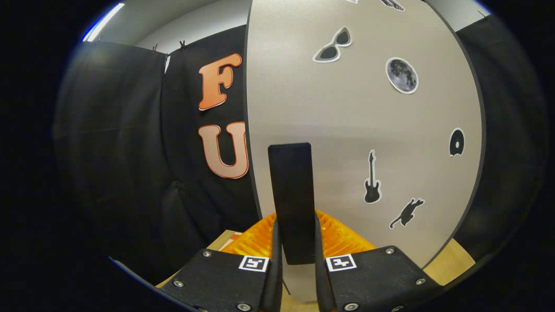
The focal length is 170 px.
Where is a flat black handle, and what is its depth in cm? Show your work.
Pixel: (291, 192)
Edge pixels: (274, 205), (314, 202)
Size in pixels = √((314 - 274)² + (205 - 202)²) = 40 px
True size ≈ 2.9 cm
Distance from the camera = focal length × true size / size in pixels = 170 × 2.9 / 40 = 12.3 cm
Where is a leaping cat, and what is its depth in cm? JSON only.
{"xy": [407, 212], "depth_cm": 14.8}
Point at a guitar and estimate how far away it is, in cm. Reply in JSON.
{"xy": [371, 179], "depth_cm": 14.7}
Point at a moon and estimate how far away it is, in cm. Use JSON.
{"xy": [402, 75], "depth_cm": 13.8}
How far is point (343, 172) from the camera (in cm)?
14.8
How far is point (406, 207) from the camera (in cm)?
14.8
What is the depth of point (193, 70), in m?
0.715
